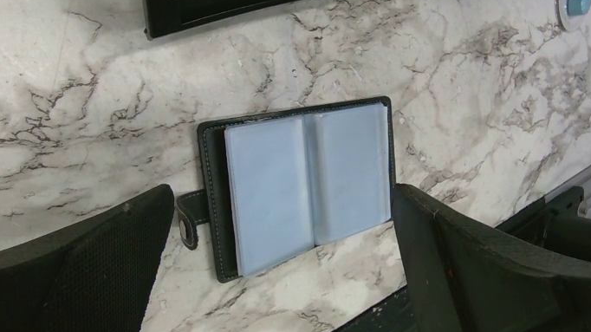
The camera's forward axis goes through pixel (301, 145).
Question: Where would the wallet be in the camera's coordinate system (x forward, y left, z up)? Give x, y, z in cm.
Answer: (25.5, 0.2, -1.2)

